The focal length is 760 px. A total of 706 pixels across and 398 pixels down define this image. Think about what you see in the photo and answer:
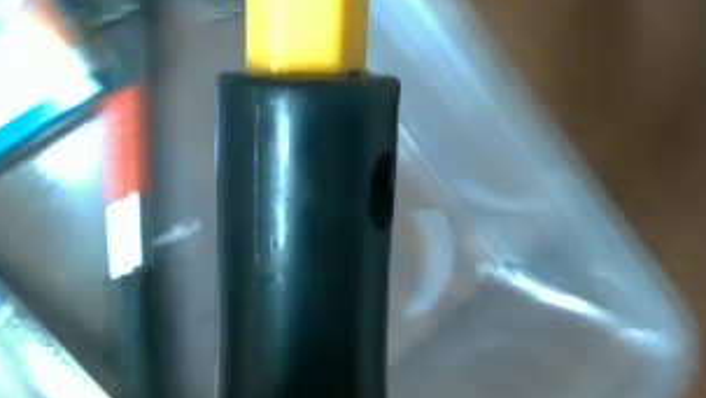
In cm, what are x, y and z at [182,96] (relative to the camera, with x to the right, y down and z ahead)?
(-5.8, -3.5, 25.5)

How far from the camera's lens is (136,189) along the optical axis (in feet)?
0.823

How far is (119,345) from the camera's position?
257 mm

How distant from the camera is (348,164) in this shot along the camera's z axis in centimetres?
7.6

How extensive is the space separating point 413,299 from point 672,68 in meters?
0.120

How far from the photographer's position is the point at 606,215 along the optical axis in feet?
0.908

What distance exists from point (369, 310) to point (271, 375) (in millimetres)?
12

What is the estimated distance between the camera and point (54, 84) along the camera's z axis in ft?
0.690

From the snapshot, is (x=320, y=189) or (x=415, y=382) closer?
(x=320, y=189)

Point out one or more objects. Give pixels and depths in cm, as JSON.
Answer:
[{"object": "container", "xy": [604, 331], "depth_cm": 28.0}]

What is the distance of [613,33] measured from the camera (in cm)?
27.1

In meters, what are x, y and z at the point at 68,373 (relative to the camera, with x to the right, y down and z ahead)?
(-0.101, 0.062, 0.257)

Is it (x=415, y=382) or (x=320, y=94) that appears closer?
(x=320, y=94)

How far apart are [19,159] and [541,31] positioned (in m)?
0.184

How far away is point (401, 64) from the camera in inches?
10.35

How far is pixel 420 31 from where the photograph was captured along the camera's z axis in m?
0.263

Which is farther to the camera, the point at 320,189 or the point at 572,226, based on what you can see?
the point at 572,226
